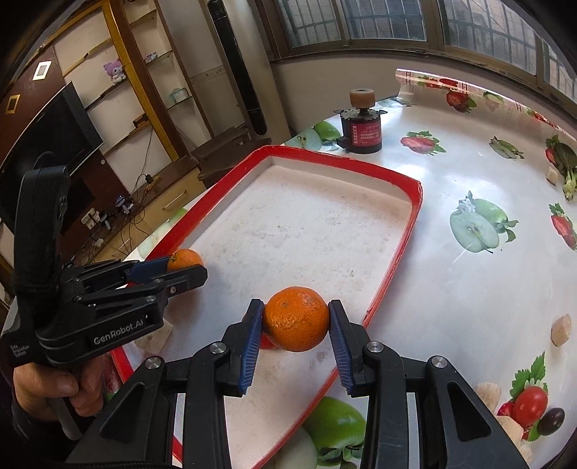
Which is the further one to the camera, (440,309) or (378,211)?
(378,211)

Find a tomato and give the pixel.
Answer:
(530,400)

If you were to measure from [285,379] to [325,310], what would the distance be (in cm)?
6.9

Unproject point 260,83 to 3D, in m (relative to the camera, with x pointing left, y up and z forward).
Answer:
(0.272, 1.337, 1.424)

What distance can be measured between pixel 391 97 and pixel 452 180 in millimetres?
357

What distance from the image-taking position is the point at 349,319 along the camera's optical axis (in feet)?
0.500

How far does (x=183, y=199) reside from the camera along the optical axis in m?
1.551

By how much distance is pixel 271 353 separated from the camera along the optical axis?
149 mm

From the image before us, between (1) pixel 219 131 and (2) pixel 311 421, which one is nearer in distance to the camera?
(2) pixel 311 421

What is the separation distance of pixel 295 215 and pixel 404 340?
15.4 cm

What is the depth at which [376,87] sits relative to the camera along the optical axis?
1.081m

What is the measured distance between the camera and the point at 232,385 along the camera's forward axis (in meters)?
0.061

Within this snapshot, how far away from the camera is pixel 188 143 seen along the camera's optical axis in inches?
67.23

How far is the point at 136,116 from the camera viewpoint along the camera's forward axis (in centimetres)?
124.8

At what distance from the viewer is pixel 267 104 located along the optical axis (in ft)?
5.195

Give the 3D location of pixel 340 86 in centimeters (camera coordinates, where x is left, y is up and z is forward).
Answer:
(-33.3, 117.0, 127.2)

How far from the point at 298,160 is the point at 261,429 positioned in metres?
0.277

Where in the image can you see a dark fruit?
[551, 420]

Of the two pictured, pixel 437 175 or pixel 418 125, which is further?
pixel 418 125
